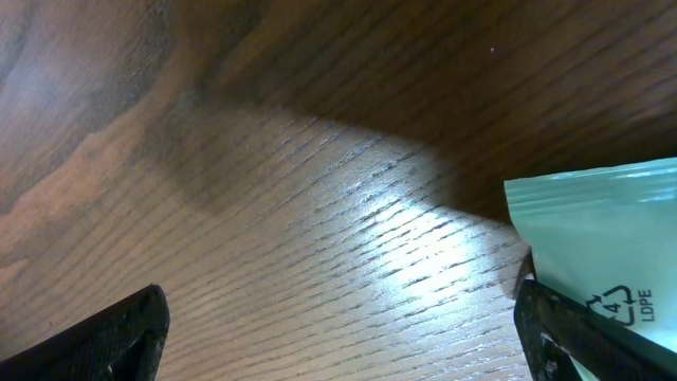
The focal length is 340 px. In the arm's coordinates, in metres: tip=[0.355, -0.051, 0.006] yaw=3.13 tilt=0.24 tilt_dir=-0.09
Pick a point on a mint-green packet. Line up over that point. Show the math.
Mint-green packet: pixel (593, 216)
Spot straight below the gripper: (348, 274)
Error right in the image ≈ 0.057 m
Error up in the image ≈ 0.035 m
Image right, in the arm's axes = (cos(yaw), sin(yaw)) = (cos(3.13), sin(3.13)) = (-1.000, 0.012)
Image up, in the arm's axes = (-sin(yaw), cos(yaw)) = (-0.012, -1.000)
Move = error right · image right + error up · image up = 0.057 · (-1.000, 0.012) + 0.035 · (-0.012, -1.000) = (-0.057, -0.034) m
Target = tip + move = (0.355, -0.051) + (-0.057, -0.034) = (0.298, -0.085) m
Distance to move = √((-0.057)² + (-0.034)²) = 0.066 m
Already lined up (within 0.02 m)? 0.066 ≥ 0.02, so no
